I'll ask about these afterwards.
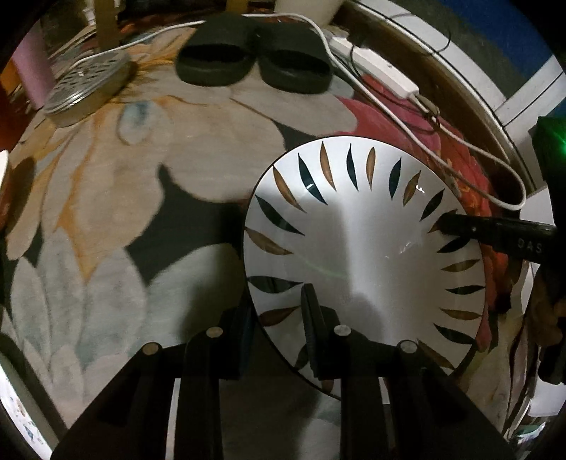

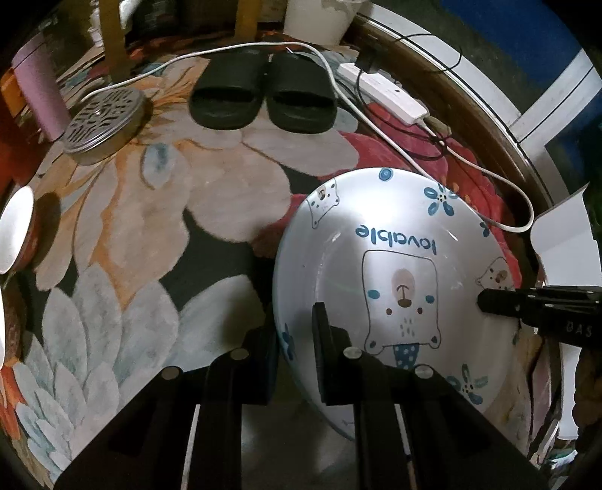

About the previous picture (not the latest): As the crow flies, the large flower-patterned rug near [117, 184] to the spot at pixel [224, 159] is 9.5 cm.
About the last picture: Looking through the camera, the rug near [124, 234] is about 18.0 cm away.
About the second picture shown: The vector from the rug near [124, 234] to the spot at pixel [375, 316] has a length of 23.1 cm.
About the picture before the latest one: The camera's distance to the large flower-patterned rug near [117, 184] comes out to 13.8 cm.
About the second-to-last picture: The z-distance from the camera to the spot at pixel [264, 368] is 12.6 cm.
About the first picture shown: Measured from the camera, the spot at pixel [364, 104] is 24.4 cm away.
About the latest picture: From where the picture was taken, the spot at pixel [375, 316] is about 13.5 cm away.
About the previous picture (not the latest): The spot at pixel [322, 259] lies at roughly 14.6 cm from the camera.
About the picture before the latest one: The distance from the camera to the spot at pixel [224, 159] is 16.6 cm.
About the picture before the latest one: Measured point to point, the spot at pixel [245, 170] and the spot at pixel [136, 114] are 14.1 cm apart.
